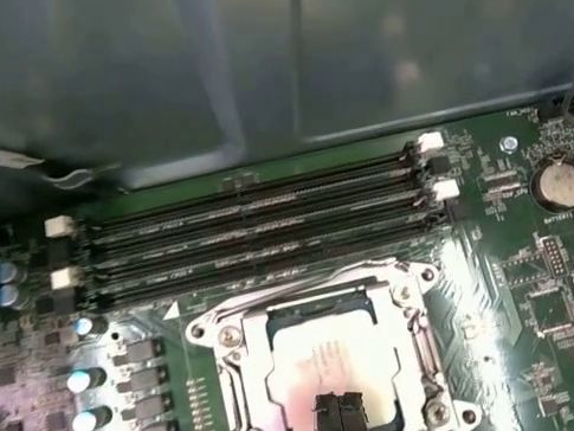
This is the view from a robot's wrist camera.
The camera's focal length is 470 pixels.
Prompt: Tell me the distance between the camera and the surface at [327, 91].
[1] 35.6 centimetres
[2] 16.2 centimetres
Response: 2

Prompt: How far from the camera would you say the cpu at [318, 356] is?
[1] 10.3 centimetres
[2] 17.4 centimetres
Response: 2

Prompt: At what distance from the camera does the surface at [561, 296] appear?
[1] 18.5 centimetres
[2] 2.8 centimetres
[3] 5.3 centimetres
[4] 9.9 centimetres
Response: 1

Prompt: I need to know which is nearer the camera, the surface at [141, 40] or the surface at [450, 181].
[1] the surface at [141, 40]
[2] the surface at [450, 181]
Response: 1

